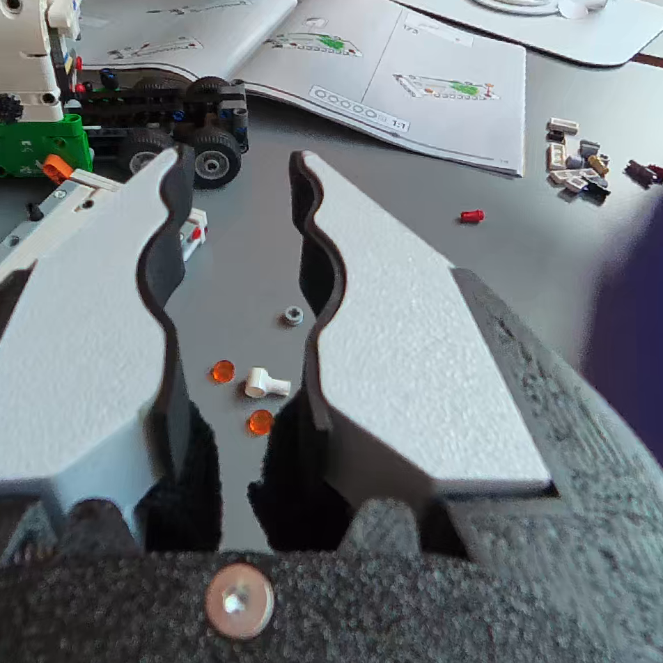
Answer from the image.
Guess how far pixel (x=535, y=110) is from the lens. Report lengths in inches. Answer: about 14.3 inches
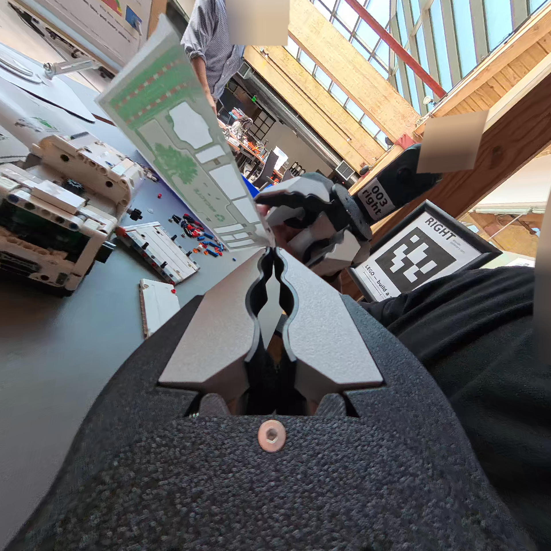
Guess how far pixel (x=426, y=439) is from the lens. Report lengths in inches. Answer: about 2.1 inches
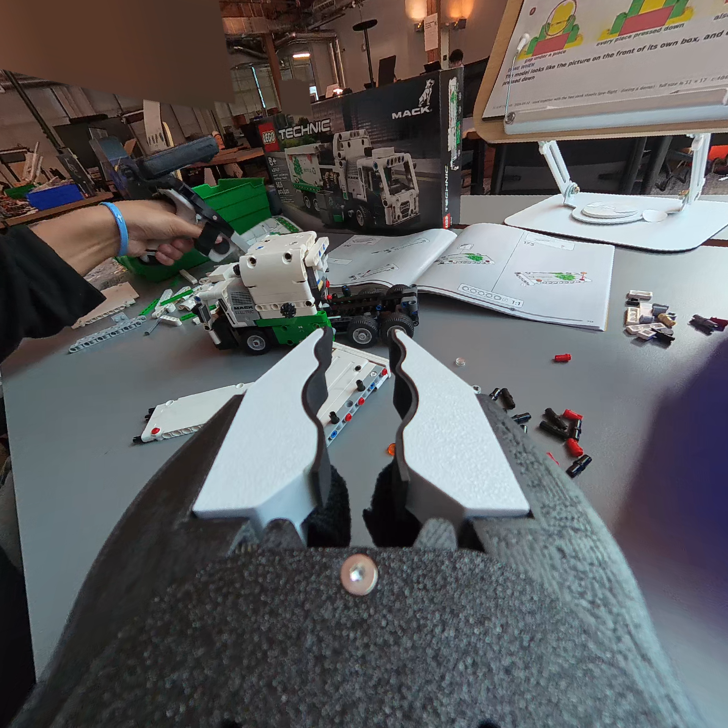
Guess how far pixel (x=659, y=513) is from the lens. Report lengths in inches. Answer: about 5.9 inches
